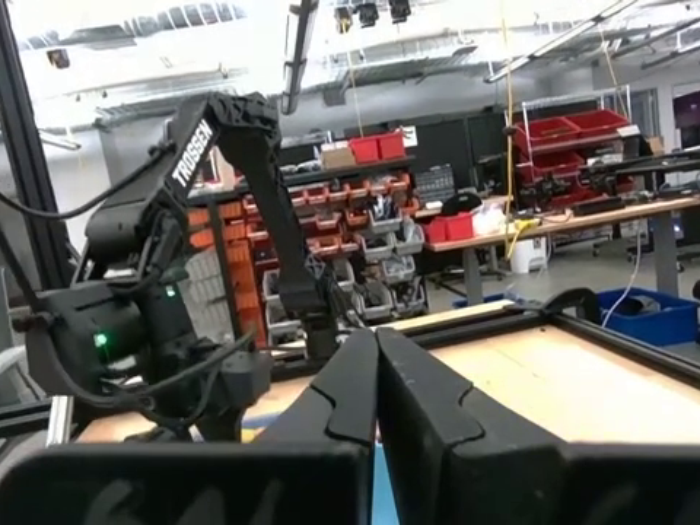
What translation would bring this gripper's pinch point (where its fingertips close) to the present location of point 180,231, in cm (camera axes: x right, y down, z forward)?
(-15.2, -4.6, 28.9)

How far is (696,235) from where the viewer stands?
364.1 centimetres

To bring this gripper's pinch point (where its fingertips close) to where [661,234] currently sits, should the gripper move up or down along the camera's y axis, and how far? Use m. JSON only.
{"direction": "up", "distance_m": 0.189}

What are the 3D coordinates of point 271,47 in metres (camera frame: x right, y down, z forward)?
(-0.734, -2.012, 4.348)

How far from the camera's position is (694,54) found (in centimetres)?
503.5

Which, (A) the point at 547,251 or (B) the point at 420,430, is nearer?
(B) the point at 420,430

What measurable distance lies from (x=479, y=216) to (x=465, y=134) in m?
2.67

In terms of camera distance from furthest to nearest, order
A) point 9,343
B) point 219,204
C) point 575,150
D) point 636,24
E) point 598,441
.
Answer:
point 636,24 → point 575,150 → point 219,204 → point 9,343 → point 598,441

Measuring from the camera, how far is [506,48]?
186.80 inches

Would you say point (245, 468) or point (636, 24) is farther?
point (636, 24)

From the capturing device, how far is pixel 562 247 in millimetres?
4775

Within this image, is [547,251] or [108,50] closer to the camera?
[108,50]

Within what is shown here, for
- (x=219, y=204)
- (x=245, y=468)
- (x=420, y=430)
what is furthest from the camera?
(x=219, y=204)

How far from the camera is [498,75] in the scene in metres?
5.04

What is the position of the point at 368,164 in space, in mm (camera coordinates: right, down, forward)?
(85, -477, 2285)

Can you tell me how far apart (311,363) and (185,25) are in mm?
3725

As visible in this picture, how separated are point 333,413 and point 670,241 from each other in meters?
3.38

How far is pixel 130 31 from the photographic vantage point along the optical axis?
3536mm

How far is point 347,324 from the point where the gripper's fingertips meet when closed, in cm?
63.2

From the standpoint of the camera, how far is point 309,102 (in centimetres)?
483.2

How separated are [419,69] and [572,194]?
8.064 feet

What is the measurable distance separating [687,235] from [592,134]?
104.2 centimetres

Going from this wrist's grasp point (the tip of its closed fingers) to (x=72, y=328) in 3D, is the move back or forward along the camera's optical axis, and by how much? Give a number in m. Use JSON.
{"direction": "forward", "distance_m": 0.208}

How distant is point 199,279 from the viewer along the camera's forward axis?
8.554ft

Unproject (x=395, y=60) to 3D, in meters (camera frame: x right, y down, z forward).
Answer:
(0.461, -2.052, 4.790)

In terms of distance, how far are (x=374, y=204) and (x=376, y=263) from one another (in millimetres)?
286

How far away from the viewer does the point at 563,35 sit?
4.81m
